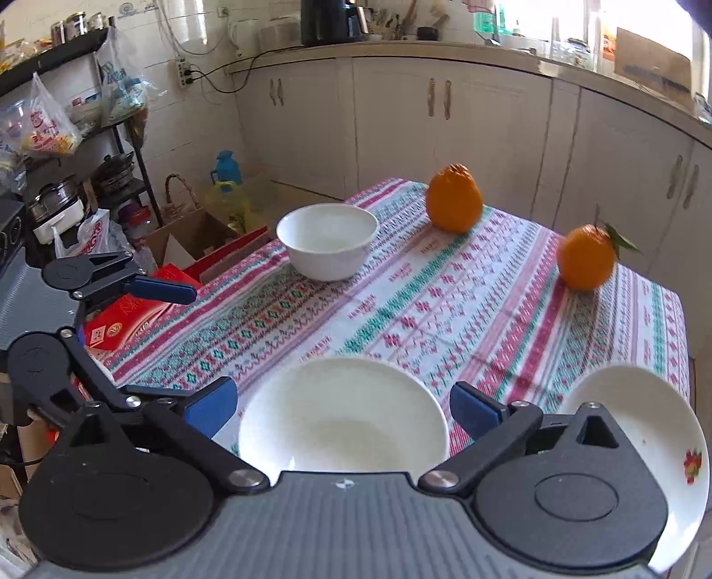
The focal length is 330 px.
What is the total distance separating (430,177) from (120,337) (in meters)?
1.11

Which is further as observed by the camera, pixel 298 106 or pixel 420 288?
pixel 298 106

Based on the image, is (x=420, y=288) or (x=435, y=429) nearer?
(x=435, y=429)

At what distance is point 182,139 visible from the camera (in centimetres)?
144.2

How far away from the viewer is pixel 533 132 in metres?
0.79

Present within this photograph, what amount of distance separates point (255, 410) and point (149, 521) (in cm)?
13.6

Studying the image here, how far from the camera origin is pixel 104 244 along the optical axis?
949 millimetres

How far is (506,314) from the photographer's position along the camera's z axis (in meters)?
0.32

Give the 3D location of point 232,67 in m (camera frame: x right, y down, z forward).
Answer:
(-0.598, -1.279, 1.367)

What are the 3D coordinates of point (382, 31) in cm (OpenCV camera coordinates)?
(18.4, -133.4, 119.4)

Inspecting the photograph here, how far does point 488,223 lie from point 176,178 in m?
1.54

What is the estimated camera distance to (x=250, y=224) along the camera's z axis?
4.208 feet

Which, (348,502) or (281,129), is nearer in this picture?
(348,502)

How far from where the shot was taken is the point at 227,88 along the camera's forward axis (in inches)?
57.09

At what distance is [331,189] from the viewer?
152.5cm

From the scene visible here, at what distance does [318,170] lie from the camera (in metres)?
1.51

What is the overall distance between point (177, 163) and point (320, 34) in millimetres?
981
